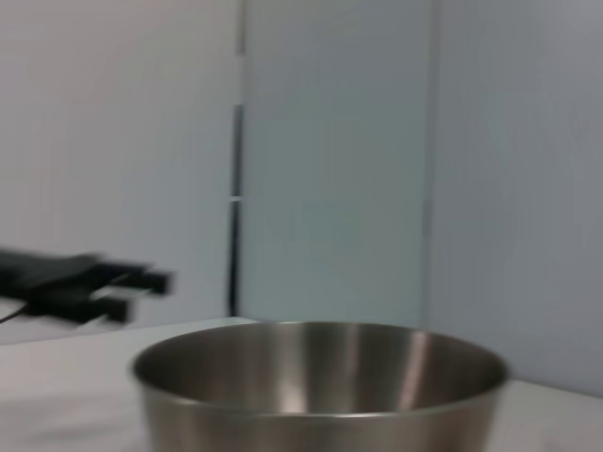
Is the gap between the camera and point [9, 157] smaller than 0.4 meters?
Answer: No
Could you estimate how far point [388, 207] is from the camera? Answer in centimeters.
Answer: 78.6 centimeters
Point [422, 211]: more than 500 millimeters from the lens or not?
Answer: Yes
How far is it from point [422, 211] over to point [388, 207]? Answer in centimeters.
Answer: 5.7 centimeters
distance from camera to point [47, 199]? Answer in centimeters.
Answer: 80.9 centimeters
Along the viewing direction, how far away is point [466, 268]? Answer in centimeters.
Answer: 70.0 centimeters
